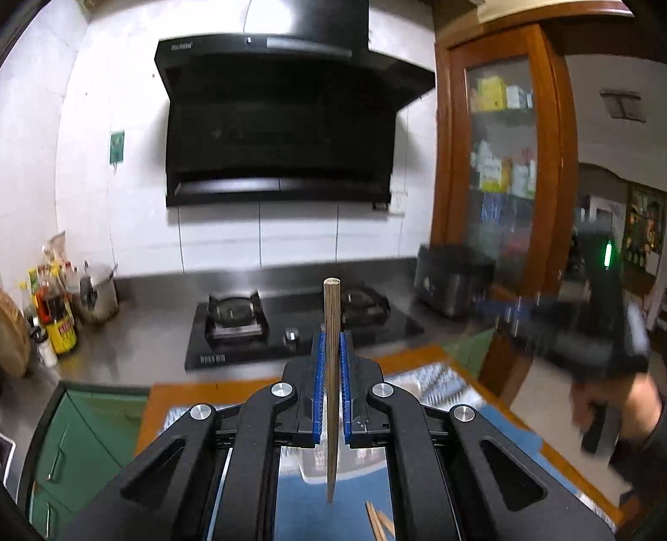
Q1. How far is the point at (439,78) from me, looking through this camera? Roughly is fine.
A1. Approximately 1.02 meters.

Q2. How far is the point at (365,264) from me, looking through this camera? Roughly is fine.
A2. Approximately 1.20 meters.

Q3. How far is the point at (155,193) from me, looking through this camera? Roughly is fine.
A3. Approximately 0.81 meters.

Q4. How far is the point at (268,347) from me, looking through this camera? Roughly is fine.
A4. Approximately 0.72 meters.

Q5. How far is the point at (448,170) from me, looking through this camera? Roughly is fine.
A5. Approximately 1.13 meters.

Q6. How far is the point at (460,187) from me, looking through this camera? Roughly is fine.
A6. Approximately 1.12 meters.

